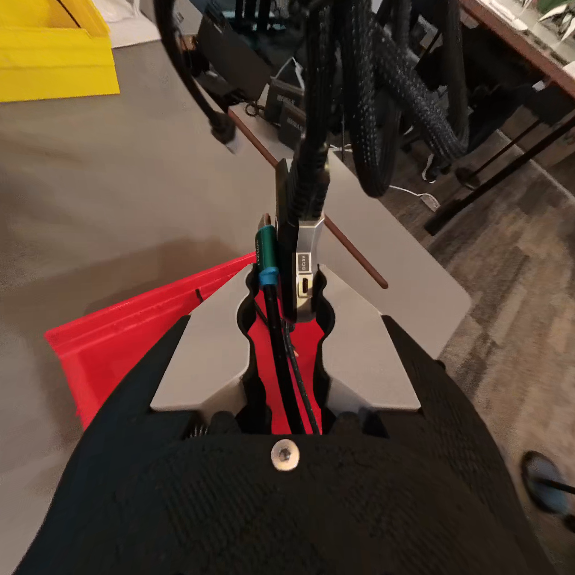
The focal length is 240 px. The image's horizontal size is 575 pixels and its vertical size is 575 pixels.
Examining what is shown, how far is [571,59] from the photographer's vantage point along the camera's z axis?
1.044m

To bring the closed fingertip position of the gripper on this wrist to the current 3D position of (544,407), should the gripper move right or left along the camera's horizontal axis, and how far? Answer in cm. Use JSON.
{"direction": "right", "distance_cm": 146.5}

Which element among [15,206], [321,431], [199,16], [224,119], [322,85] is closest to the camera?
[322,85]

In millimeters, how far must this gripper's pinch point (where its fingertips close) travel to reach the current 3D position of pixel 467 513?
127

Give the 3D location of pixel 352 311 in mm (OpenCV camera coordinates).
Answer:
(26, 10, 96)

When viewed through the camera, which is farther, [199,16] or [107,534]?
[199,16]

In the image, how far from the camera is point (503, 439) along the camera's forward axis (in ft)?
4.022

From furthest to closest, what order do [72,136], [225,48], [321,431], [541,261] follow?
[541,261]
[225,48]
[72,136]
[321,431]

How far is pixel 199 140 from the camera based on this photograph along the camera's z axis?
0.491 meters

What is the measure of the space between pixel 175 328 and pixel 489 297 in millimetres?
2069

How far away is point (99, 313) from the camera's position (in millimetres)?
231

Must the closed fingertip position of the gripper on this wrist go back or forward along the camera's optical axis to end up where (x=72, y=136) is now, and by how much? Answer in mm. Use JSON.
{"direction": "forward", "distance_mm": 259}

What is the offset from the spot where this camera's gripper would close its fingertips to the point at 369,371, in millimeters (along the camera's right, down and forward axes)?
(25, 38, -81)

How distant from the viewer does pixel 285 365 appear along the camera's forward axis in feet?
0.360

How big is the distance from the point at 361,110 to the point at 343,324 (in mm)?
66

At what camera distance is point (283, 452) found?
0.173ft

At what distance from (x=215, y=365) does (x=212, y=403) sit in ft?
0.041

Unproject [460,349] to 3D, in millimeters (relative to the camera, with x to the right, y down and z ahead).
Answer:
(987, 352, 1380)

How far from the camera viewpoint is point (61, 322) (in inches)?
12.08

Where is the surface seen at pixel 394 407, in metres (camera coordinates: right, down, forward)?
(0.028, 0.031, 0.063)

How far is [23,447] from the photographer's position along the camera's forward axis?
0.833 ft

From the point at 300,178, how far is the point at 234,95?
0.663 m

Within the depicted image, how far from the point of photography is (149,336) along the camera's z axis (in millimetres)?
308

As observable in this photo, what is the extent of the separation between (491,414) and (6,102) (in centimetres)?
201.5

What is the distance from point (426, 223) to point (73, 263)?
197.0cm

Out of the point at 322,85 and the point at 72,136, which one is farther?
the point at 72,136

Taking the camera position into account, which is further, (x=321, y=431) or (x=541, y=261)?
(x=541, y=261)
